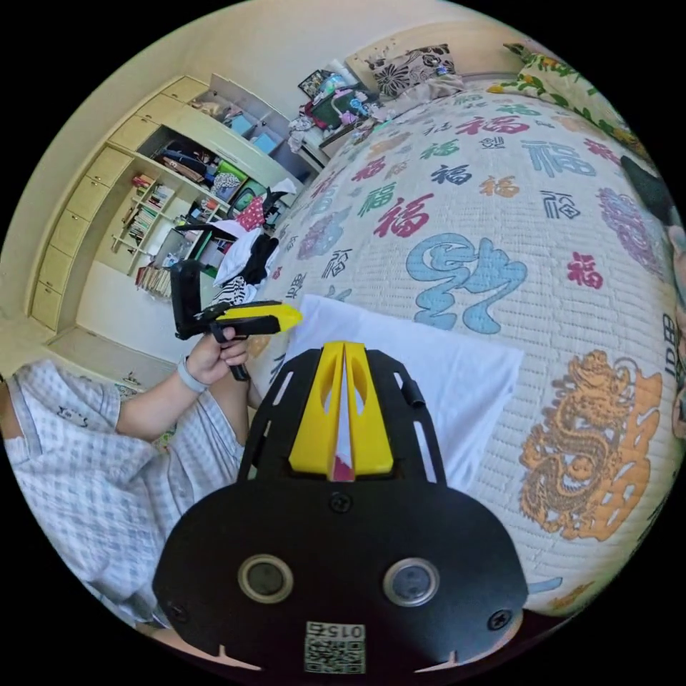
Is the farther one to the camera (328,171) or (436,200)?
(328,171)

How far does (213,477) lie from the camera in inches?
10.75

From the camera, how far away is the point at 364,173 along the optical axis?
1.548ft

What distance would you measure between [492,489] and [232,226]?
1517 mm

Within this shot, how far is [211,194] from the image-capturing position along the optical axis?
150.9cm

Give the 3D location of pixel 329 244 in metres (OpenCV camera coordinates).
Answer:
(-0.027, -0.236, 0.422)

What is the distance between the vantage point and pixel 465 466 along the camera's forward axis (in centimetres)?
14.0

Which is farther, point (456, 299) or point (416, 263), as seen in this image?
point (416, 263)

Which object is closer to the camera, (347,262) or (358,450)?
(358,450)

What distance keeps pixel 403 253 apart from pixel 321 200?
1.599ft

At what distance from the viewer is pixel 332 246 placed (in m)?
0.41

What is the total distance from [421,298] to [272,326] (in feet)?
0.61

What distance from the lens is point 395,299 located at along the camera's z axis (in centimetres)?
25.2

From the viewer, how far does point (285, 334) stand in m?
0.41

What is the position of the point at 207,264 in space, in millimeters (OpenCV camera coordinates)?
(-1611, -1006, 1980)

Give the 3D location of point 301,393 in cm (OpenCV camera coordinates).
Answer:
(-1.7, 1.9, 8.4)

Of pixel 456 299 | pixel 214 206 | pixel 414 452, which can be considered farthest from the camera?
pixel 214 206

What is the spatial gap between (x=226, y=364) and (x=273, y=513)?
0.953 ft

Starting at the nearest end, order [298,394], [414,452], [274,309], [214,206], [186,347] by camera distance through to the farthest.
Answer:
1. [414,452]
2. [298,394]
3. [274,309]
4. [214,206]
5. [186,347]

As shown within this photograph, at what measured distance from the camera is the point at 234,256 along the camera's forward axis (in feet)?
2.05

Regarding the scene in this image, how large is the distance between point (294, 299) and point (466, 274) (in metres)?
0.35

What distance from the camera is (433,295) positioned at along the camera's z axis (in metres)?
0.22

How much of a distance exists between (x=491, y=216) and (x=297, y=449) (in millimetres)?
324
